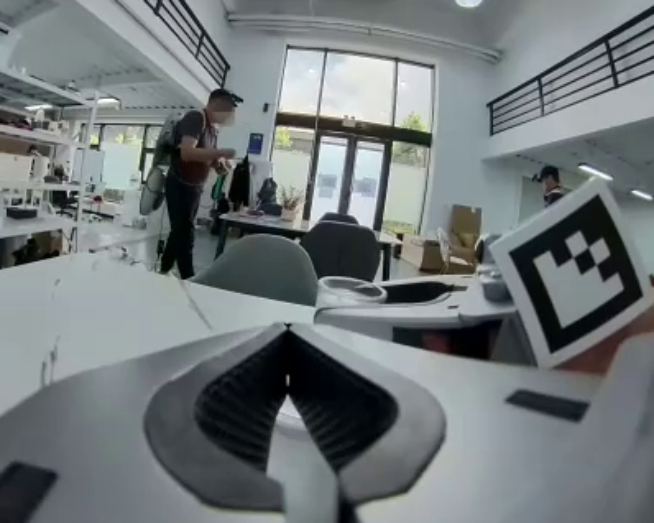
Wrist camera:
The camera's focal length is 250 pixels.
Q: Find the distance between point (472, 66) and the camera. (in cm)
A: I'd say 430.7 centimeters.
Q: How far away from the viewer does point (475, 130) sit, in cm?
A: 470.8 centimeters.
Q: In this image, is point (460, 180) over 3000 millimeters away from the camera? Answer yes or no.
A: Yes
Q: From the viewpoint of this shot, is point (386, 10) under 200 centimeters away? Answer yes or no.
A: No
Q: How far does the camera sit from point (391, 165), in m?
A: Around 5.041 meters.
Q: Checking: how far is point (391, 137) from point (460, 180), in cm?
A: approx 176.5 centimeters
